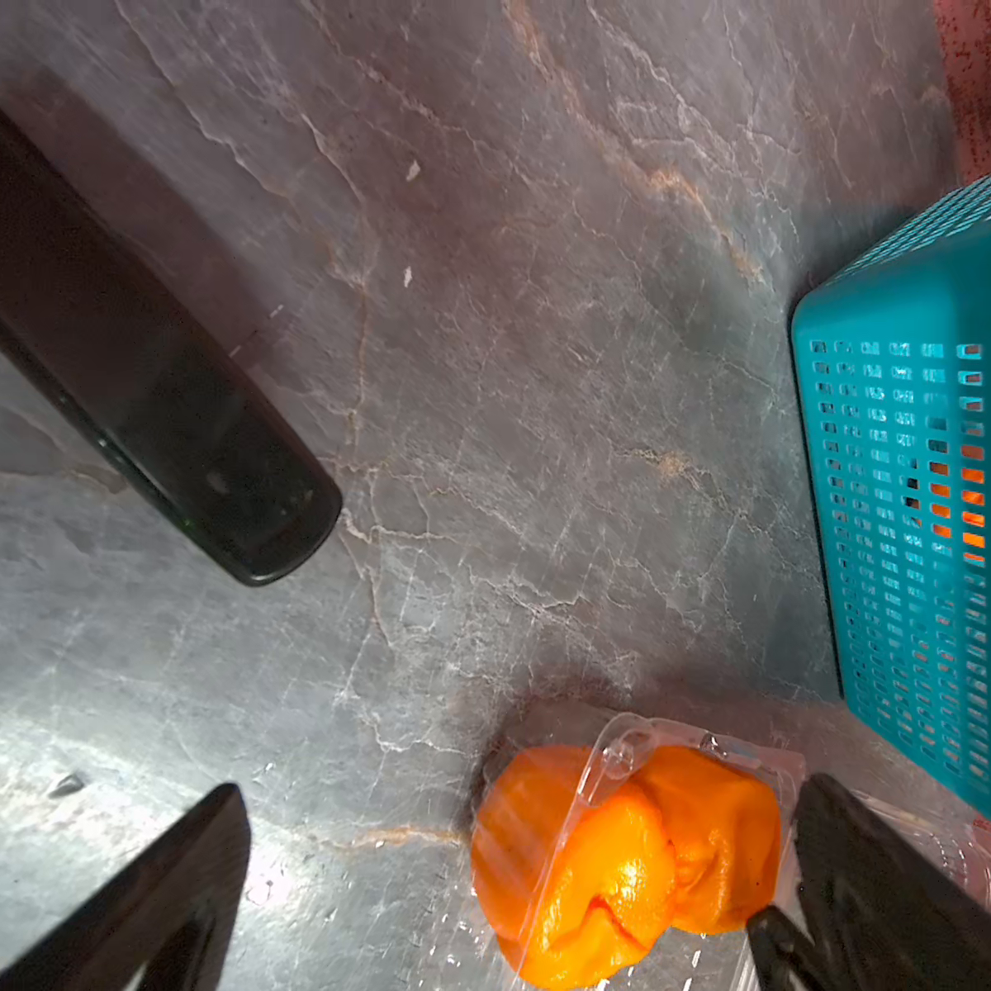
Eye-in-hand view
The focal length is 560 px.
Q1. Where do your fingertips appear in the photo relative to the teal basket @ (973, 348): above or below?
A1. Below.

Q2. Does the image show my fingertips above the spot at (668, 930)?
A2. Yes.

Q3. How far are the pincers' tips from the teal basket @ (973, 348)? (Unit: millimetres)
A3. Approximately 239 millimetres.

